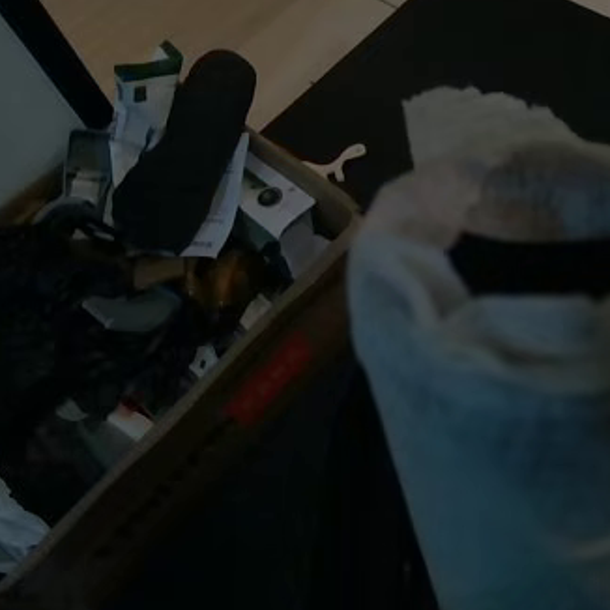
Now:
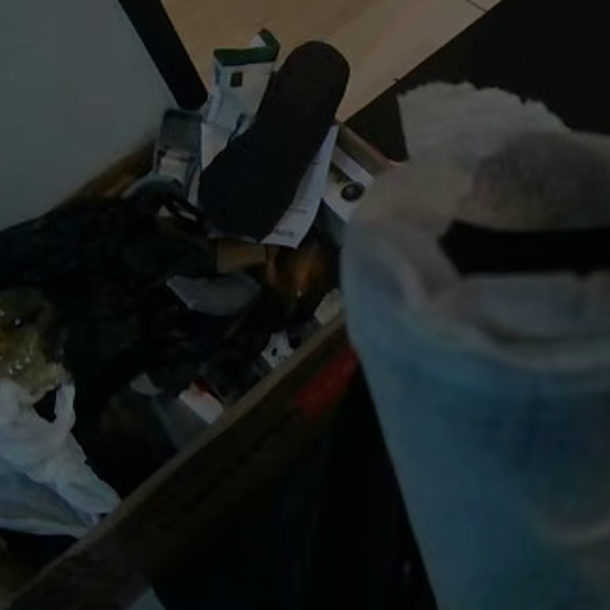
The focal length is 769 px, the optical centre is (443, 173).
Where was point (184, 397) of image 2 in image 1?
[112, 419]
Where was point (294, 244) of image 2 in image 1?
[213, 254]
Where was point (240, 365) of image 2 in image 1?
[169, 381]
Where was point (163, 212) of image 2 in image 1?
[78, 234]
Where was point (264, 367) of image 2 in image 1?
[192, 380]
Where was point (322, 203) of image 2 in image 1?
[239, 210]
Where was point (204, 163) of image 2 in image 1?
[116, 182]
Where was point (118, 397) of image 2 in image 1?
[45, 426]
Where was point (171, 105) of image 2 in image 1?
[77, 126]
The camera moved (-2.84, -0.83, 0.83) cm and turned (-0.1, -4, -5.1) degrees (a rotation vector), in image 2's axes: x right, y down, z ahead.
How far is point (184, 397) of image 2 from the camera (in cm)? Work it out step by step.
Match in image 1: (112, 419)
Lens distortion: small
Without the rotation = (112, 419) rotated by (0.1, 4, 5.1) degrees = (154, 384)
Shift in x = 154 - 184 = -30 px
Pixels from centre = 154 - 443 = -289 px
Depth = (focal length * move right - pixels from centre * move ahead) / shift = (769 * (-2.84) - (-289) * 0.83) / (-30) = (-2183.96 - (-239.87)) / (-30) = -1944.09 / (-30) = 64.8 cm
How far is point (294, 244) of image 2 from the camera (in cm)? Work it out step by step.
Match in image 1: (213, 254)
Lens distortion: small
Without the rotation = (213, 254) rotated by (0.1, 4, 5.1) degrees = (264, 233)
Shift in x = 264 - 294 = -30 px
Pixels from centre = 264 - 443 = -179 px
Depth = (focal length * move right - pixels from centre * move ahead) / shift = (769 * (-2.84) - (-179) * 0.83) / (-30) = (-2183.96 - (-148.57)) / (-30) = -2035.39 / (-30) = 67.8 cm
